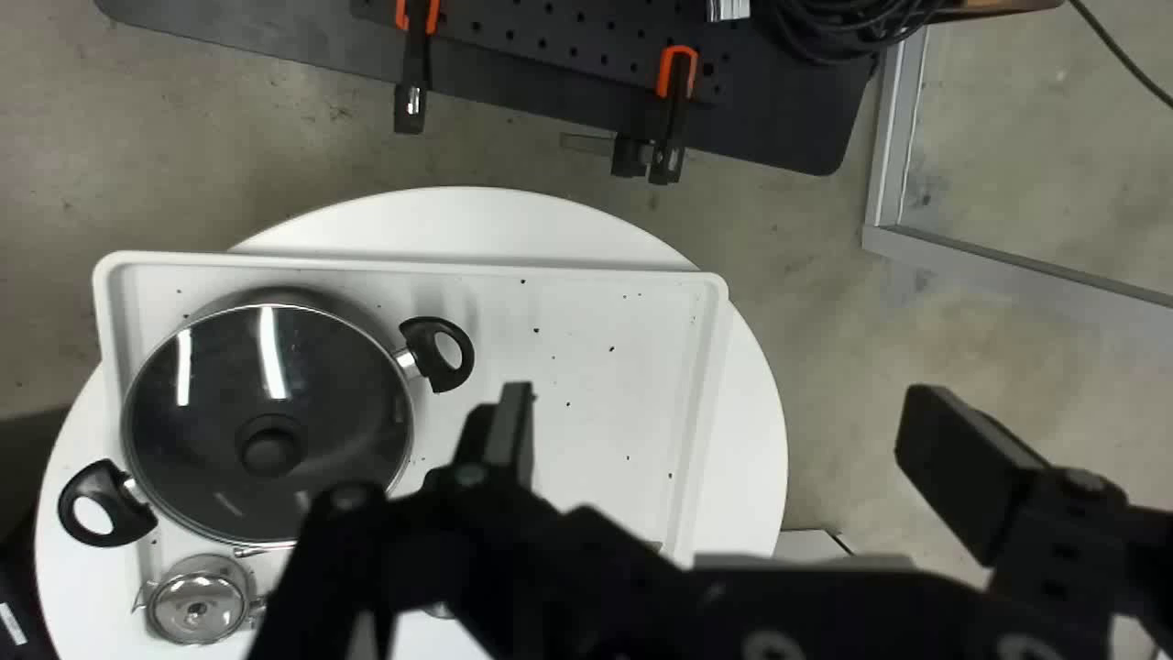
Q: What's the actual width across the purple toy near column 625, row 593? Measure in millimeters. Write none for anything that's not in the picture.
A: none
Q: Give the pixel coordinates of any lid. Write none for anything that's not in the picture.
A: column 302, row 395
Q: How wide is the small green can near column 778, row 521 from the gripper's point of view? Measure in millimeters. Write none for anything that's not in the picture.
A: none
